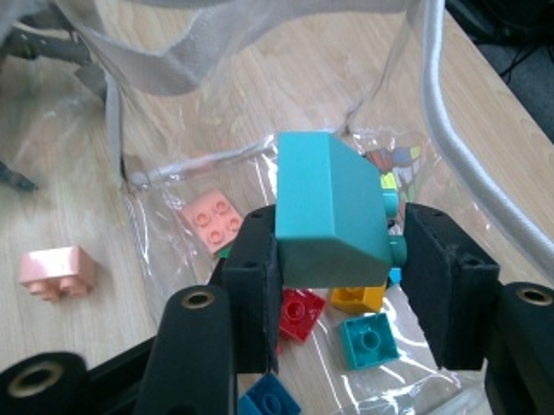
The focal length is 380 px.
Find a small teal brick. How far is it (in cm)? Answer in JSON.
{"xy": [367, 341], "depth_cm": 25.4}
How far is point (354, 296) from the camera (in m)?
0.26
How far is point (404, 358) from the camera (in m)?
0.27
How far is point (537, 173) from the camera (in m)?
0.37
